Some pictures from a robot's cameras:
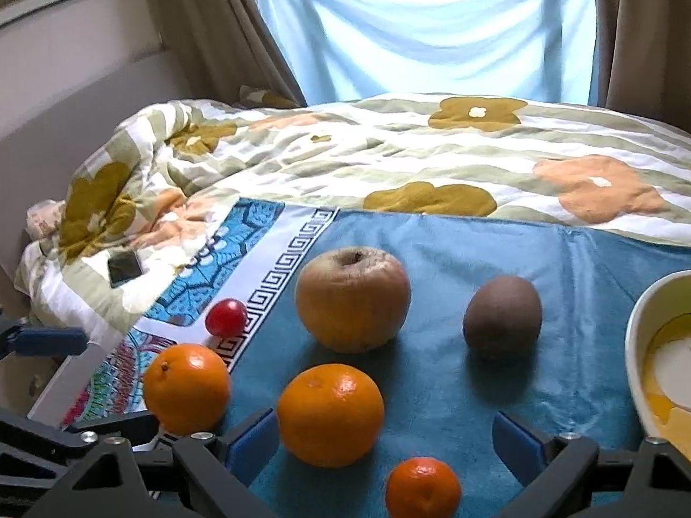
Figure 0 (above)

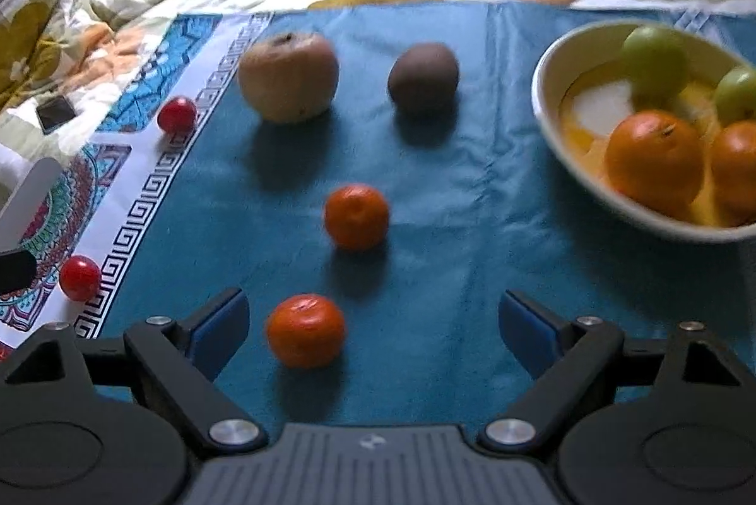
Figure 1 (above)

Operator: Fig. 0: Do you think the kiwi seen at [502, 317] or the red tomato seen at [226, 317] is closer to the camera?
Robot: kiwi
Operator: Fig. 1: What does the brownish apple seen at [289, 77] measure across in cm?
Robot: 7.0
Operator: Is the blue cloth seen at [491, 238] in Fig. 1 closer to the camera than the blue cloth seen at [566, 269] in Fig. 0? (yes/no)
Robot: yes
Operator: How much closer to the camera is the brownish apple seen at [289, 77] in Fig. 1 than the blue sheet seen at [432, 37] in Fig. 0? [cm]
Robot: 89.9
